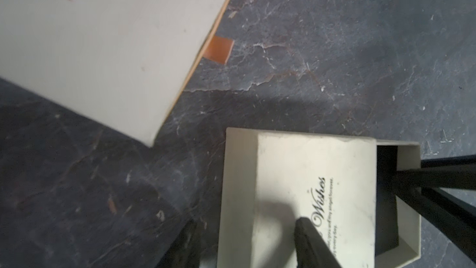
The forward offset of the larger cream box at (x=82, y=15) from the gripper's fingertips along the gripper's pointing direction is 0.6 cm.
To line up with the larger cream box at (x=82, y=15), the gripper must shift left.
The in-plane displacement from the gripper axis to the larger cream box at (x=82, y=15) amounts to 4.8 cm to the left and 8.2 cm up.
